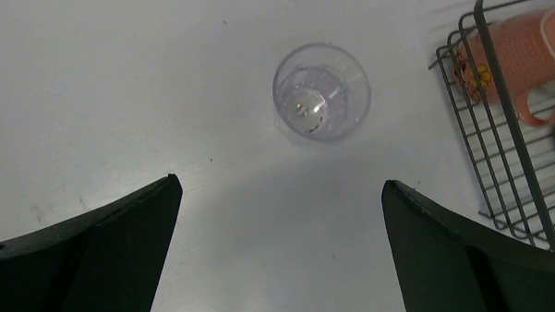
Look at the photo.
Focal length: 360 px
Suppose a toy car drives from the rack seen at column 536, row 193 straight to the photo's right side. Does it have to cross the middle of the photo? No.
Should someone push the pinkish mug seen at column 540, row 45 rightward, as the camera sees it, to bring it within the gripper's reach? No.
